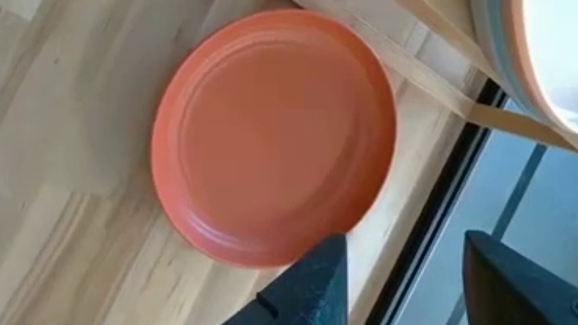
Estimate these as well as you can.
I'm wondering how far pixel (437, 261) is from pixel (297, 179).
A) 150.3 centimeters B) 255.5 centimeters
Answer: A)
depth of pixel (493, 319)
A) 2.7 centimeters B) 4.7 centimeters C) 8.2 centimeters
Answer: C)
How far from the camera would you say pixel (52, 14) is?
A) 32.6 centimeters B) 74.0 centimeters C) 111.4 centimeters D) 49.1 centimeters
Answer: A)
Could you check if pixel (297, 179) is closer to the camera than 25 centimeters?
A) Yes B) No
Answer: B)
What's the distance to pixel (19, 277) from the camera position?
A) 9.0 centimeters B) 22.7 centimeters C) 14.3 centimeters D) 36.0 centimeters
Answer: D)
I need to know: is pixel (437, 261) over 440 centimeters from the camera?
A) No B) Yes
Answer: A)
